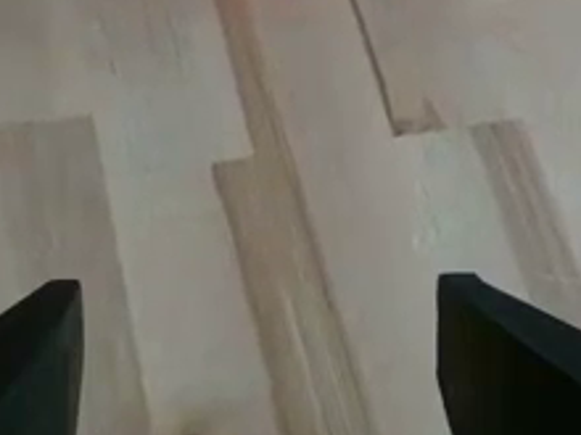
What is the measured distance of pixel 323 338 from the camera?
235 millimetres

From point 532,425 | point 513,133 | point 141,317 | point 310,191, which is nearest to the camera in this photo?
point 532,425

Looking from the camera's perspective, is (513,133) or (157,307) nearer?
(157,307)

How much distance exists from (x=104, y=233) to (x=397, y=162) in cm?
8.9

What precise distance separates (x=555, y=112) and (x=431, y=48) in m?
0.044

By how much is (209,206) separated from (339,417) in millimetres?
66

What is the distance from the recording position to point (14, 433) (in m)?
0.076

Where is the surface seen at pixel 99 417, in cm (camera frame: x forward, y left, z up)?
(21.3, 4.8, -5.0)

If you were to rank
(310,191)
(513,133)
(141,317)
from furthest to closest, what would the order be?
(513,133)
(310,191)
(141,317)

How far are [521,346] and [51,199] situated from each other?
0.551 feet

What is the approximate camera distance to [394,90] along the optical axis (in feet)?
0.880

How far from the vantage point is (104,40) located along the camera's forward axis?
250 mm

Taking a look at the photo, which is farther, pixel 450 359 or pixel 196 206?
pixel 196 206

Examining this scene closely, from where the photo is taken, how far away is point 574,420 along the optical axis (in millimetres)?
78

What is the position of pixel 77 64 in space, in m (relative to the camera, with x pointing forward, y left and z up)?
(0.245, 0.062, 0.045)

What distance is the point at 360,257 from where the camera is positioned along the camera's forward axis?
246 mm

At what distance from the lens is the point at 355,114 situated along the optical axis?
262mm

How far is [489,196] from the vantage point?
0.263 metres

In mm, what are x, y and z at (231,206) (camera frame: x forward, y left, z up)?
(242, 17, 3)

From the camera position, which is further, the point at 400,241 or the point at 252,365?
the point at 400,241

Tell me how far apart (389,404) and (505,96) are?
0.106m

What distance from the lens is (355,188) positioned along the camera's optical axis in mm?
253

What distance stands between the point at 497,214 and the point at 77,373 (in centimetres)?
18.2
